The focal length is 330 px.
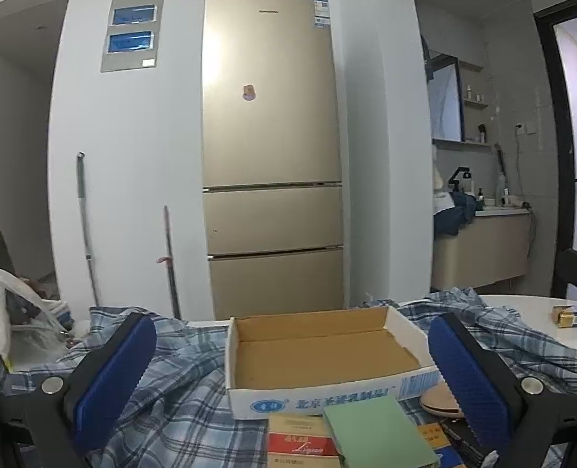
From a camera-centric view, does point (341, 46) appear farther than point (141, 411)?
Yes

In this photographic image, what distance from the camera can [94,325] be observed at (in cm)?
43.0

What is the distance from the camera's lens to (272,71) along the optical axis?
3.711 ft

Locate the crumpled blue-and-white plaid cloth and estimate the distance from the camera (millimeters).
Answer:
(187, 446), 244 millimeters

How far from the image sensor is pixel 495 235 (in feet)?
4.91

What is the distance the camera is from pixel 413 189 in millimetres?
1399

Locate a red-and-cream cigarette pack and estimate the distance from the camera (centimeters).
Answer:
(302,457), 20.6 centimeters

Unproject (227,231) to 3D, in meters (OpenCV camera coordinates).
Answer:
(-0.223, -0.009, 1.185)

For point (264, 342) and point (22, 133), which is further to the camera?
point (22, 133)

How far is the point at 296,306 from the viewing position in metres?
1.27

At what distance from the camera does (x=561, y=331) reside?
37.6cm

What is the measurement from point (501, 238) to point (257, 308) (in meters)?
1.33

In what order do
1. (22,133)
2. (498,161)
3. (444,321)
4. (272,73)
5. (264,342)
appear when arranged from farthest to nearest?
(22,133) > (498,161) > (272,73) > (264,342) > (444,321)

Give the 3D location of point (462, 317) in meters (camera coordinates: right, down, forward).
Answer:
(0.255, 0.126, 0.423)

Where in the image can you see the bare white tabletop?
[534, 324]

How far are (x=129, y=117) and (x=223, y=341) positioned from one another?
58.34 inches

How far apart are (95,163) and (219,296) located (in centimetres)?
101.3

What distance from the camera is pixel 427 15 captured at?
175.8cm

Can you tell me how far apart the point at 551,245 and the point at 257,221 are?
6.021 feet

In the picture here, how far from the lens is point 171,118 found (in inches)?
60.79
